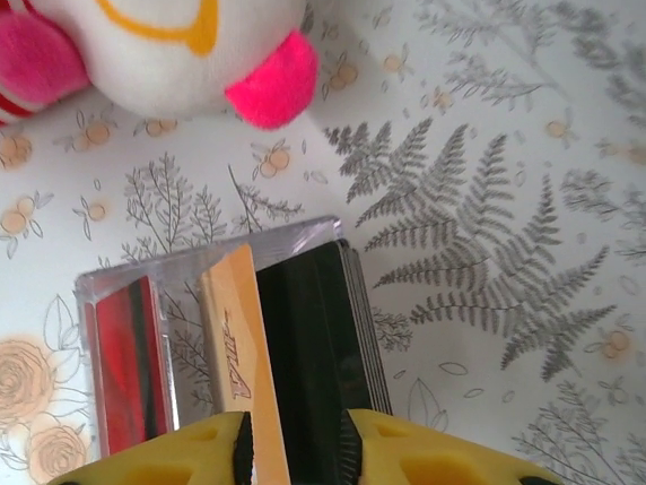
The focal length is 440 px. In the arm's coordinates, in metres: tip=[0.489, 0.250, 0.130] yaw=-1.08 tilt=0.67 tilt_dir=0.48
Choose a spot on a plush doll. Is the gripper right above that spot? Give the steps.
Plush doll: at (167, 54)
Where the gripper would land: (295, 411)
Offset right in the picture ≈ -0.044 m
Offset up in the picture ≈ 0.125 m
Picture right, in the arm's axes = (cos(yaw), sin(yaw)) = (cos(-1.08), sin(-1.08)) = (0.471, -0.882)
Picture up, in the arm's axes = (-sin(yaw), cos(yaw)) = (0.882, 0.471)
Move = offset right * picture right + offset up * picture up = -0.044 * (0.471, -0.882) + 0.125 * (0.882, 0.471) = (0.090, 0.098) m
Target = tip + move = (0.489, 0.250) + (0.090, 0.098) = (0.579, 0.348) m
Distance to move = sqrt(0.090^2 + 0.098^2) = 0.133 m
Lined up (within 0.02 m)? 0.133 >= 0.02, so no
